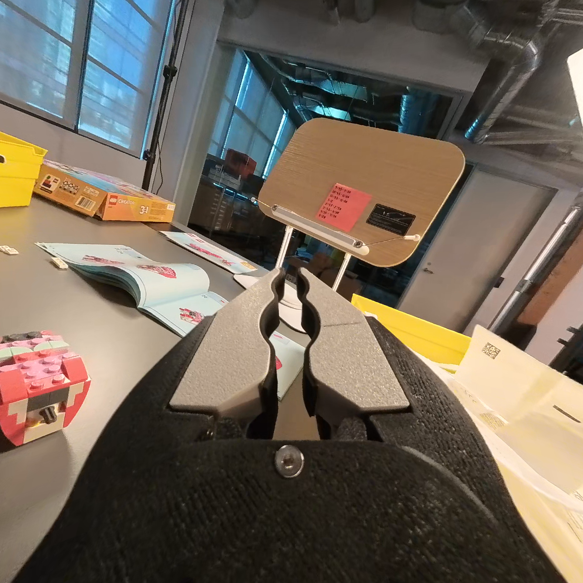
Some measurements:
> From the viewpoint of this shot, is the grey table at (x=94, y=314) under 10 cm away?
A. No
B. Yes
A.
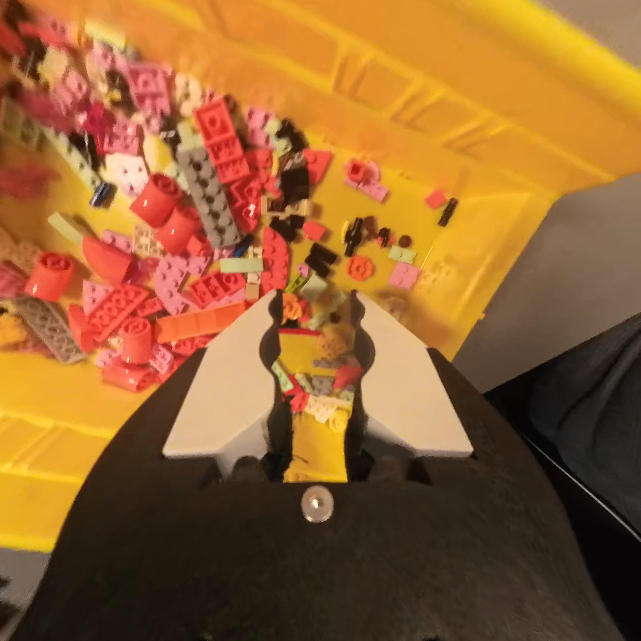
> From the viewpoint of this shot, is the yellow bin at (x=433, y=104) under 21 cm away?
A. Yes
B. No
A.
